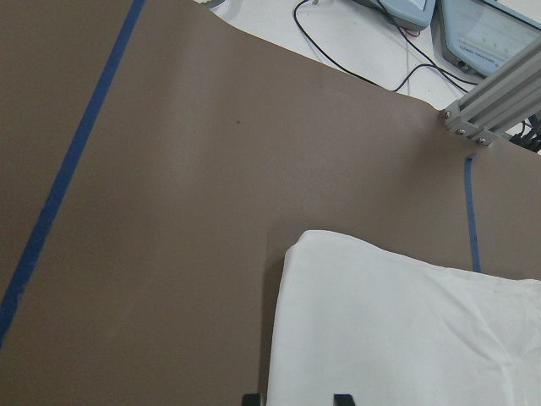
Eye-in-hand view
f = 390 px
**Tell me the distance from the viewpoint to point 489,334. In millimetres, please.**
382

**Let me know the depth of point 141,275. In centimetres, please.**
28.6

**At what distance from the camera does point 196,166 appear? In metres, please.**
0.337

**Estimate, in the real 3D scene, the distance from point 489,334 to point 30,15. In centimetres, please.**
51.1

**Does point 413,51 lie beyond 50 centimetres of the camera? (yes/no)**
Yes.

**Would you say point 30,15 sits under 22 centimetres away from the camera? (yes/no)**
No.

